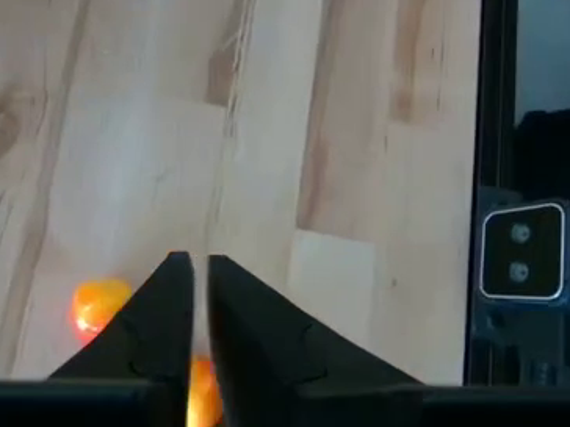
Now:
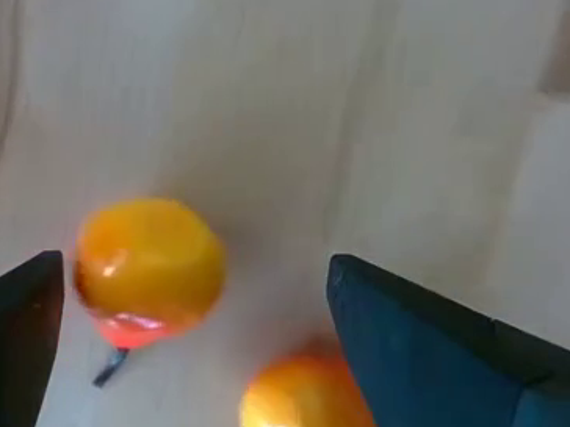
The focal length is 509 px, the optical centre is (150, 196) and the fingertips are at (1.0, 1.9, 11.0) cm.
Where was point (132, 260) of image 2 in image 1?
[98, 303]
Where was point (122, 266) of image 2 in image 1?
[94, 306]
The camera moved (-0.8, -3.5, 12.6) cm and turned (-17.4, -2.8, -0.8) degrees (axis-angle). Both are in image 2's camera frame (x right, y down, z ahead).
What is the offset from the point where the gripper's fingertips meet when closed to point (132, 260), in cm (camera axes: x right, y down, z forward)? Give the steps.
Same point in image 1: (98, 303)
Lens distortion: small
Without the rotation = (98, 303) rotated by (17.4, 2.8, 0.8) degrees = (123, 146)
Shift in y = 146 − 260 = -114 px
Pixels from centre = 146 − 196 = -50 px
Depth = (focal length × move down − pixels from centre × move ahead) / shift = (509 × (-3.5) − (-50) × 12.6) / (-114) = (-1781.5 − (-630)) / (-114) = -1151.5 / (-114) = 10.1 cm
Right of the camera = (x − centre x) × depth / focal length = (132 − 150) × 10.1 / 509 = -0.4 cm
Down from the camera = (y − centre y) × depth / focal length = (260 − 196) × 10.1 / 509 = 1.3 cm
Offset = (right, down, depth) − fingertips = (-0.4, 1.3, 10.1) − (1.0, 1.9, 11.0) = (-1.4, -0.6, -0.9) cm
If I closed now, would that point be between the fingertips? yes
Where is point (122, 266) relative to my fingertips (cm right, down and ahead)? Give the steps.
Same point in image 1: (94, 306)
Lens distortion: small
Without the rotation = (94, 306) rotated by (17.4, 2.8, 0.8) degrees = (120, 149)
Shift in y = 149 − 266 = -117 px
Pixels from centre = 149 − 196 = -47 px
Depth = (focal length × move down − pixels from centre × move ahead) / shift = (509 × (-3.5) − (-47) × 12.6) / (-117) = (-1781.5 − (-592.2)) / (-117) = -1189.3 / (-117) = 10.2 cm
Right of the camera = (x − centre x) × depth / focal length = (122 − 150) × 10.2 / 509 = -0.6 cm
Down from the camera = (y − centre y) × depth / focal length = (266 − 196) × 10.2 / 509 = 1.4 cm
Offset = (right, down, depth) − fingertips = (-0.6, 1.4, 10.2) − (1.0, 1.9, 11.0) = (-1.6, -0.5, -0.8) cm
If I closed now, would that point be between the fingertips? yes
